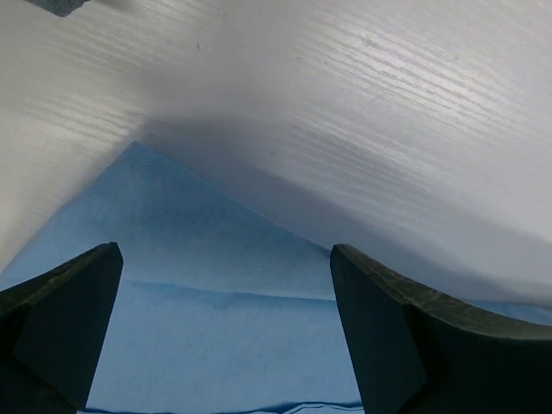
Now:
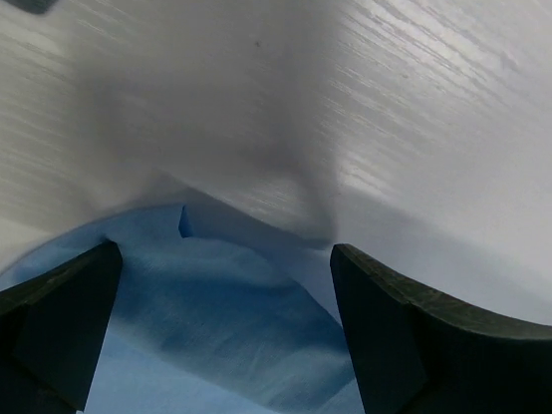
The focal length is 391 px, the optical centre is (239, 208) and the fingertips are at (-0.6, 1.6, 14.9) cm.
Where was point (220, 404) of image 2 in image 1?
[224, 371]
